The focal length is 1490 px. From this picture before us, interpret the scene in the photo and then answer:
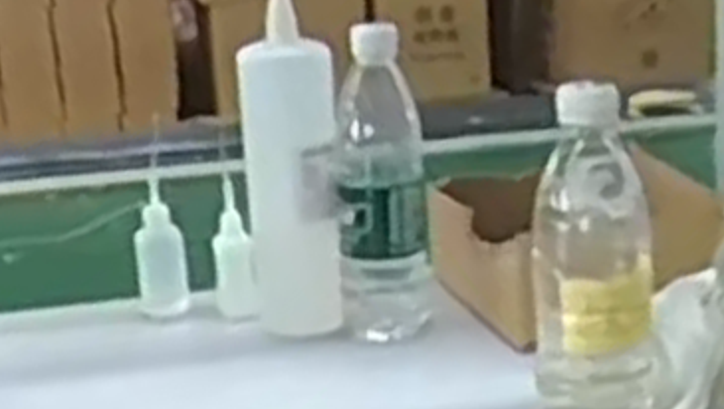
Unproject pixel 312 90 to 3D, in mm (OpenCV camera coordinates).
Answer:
(-35, -80, 1046)

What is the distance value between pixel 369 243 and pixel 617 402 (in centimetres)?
29.0

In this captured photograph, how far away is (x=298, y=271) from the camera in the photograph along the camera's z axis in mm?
1089

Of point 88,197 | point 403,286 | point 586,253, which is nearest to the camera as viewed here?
point 586,253

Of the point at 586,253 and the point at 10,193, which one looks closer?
the point at 586,253

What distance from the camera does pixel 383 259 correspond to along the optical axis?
1.034 m

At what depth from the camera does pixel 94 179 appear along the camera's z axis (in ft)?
4.982

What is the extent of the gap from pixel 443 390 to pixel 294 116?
0.221 metres

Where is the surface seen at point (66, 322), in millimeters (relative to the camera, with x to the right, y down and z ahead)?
(-221, 88, 1119)

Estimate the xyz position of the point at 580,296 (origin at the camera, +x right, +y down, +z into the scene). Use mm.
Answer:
(114, 48, 771)

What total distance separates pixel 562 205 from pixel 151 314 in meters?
0.468

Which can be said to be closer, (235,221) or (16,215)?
(235,221)

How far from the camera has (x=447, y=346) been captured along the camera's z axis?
1.102 meters

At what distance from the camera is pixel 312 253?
107.5 cm

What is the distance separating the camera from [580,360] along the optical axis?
0.785 metres

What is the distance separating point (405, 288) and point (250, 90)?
17.9cm

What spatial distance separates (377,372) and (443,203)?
14.6cm

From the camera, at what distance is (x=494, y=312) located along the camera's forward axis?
106.4 centimetres

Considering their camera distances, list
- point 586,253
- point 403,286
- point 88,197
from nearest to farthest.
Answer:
point 586,253, point 403,286, point 88,197

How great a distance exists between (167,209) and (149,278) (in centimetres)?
5.6

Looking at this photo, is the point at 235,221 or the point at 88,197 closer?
the point at 235,221

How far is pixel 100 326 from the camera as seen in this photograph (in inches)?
44.23

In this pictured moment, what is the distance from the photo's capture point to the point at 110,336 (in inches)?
43.57
